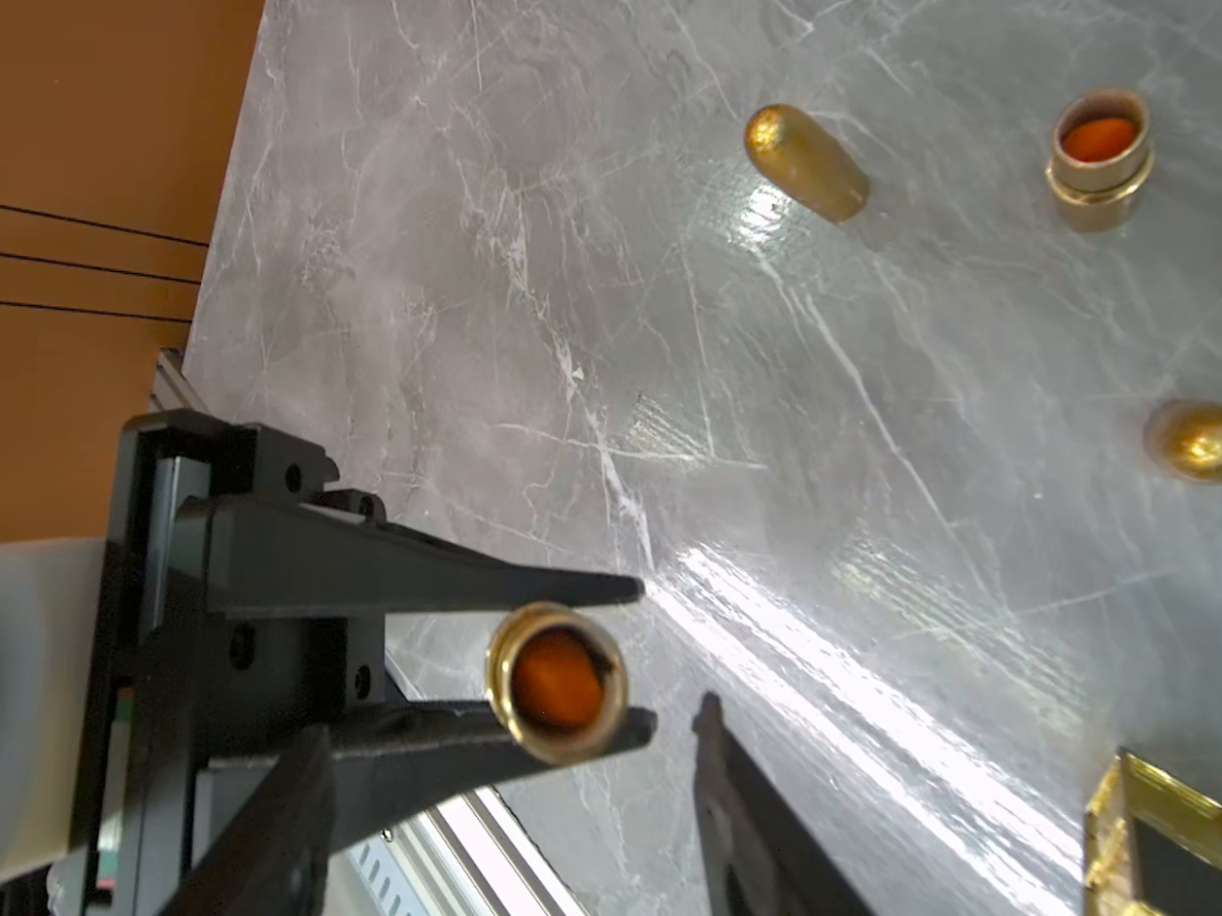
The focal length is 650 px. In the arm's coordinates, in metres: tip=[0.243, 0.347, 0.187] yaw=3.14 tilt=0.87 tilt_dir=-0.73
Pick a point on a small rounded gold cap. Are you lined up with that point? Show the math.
Small rounded gold cap: at (1199, 437)
Going straight down, the gripper lands at: (594, 721)
Error right in the picture ≈ 0.081 m
Error up in the picture ≈ 0.045 m
Picture right, in the arm's axes = (cos(yaw), sin(yaw)) = (cos(3.14), sin(3.14)) = (-1.000, 0.002)
Picture up, in the arm's axes = (-sin(yaw), cos(yaw)) = (-0.002, -1.000)
Move = error right * picture right + error up * picture up = 0.081 * (-1.000, 0.002) + 0.045 * (-0.002, -1.000) = (-0.081, -0.045) m
Target = tip + move = (0.243, 0.347) + (-0.081, -0.045) = (0.162, 0.302) m
Distance to move = sqrt((-0.081)^2 + (-0.045)^2) = 0.093 m
Lined up (within 0.02 m)? 0.093 >= 0.02, so no
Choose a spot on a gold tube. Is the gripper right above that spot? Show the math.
Gold tube: at (791, 146)
Going straight down, the gripper lands at: (594, 721)
Error right in the picture ≈ 0.006 m
Error up in the picture ≈ 0.117 m
Picture right, in the arm's axes = (cos(yaw), sin(yaw)) = (cos(3.14), sin(3.14)) = (-1.000, 0.002)
Picture up, in the arm's axes = (-sin(yaw), cos(yaw)) = (-0.002, -1.000)
Move = error right * picture right + error up * picture up = 0.006 * (-1.000, 0.002) + 0.117 * (-0.002, -1.000) = (-0.006, -0.117) m
Target = tip + move = (0.243, 0.347) + (-0.006, -0.117) = (0.237, 0.230) m
Distance to move = sqrt((-0.006)^2 + (-0.117)^2) = 0.117 m
Lined up (within 0.02 m)? 0.117 >= 0.02, so no
